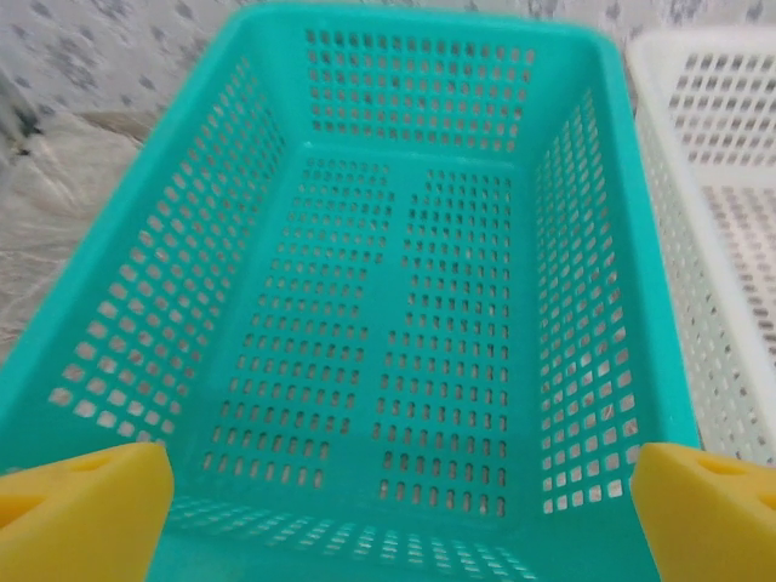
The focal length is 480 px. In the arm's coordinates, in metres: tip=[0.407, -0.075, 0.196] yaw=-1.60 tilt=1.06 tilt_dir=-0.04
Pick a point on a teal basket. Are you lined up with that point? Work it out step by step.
Teal basket: at (367, 284)
Spot straight below the gripper: (395, 549)
Offset right in the image ~ -0.019 m
Offset up in the image ~ 0.167 m
Image right, in the arm's axes = (cos(yaw), sin(yaw)) = (cos(-1.60), sin(-1.60)) = (-0.029, -1.000)
Image up, in the arm's axes = (-sin(yaw), cos(yaw)) = (1.000, -0.029)
Move = offset right * image right + offset up * image up = -0.019 * (-0.029, -1.000) + 0.167 * (1.000, -0.029) = (0.168, 0.014) m
Target = tip + move = (0.407, -0.075) + (0.168, 0.014) = (0.575, -0.061) m
Length of the move = sqrt(0.168**2 + 0.014**2) = 0.169 m
Lined up (within 0.02 m)? 0.169 >= 0.02, so no
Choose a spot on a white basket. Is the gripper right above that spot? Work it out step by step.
White basket: at (705, 81)
Spot straight below the gripper: (395, 549)
Offset right in the image ~ 0.219 m
Offset up in the image ~ 0.291 m
Image right, in the arm's axes = (cos(yaw), sin(yaw)) = (cos(-1.60), sin(-1.60)) = (-0.029, -1.000)
Image up, in the arm's axes = (-sin(yaw), cos(yaw)) = (1.000, -0.029)
Move = offset right * image right + offset up * image up = 0.219 * (-0.029, -1.000) + 0.291 * (1.000, -0.029) = (0.285, -0.227) m
Target = tip + move = (0.407, -0.075) + (0.285, -0.227) = (0.692, -0.302) m
Length of the move = sqrt(0.285**2 + (-0.227)**2) = 0.364 m
Lined up (within 0.02 m)? 0.364 >= 0.02, so no
